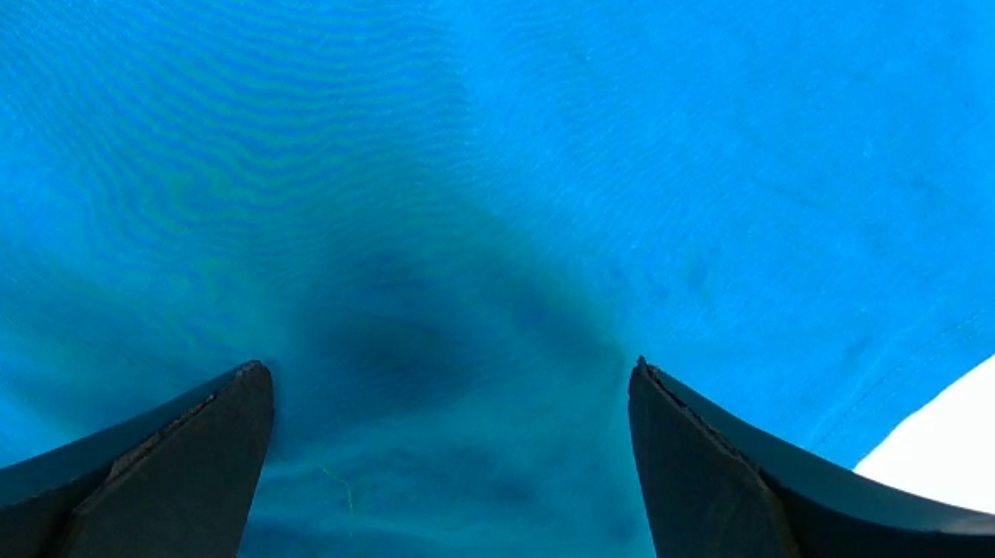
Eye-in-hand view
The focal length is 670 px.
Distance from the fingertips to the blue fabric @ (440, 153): 0.05 meters.
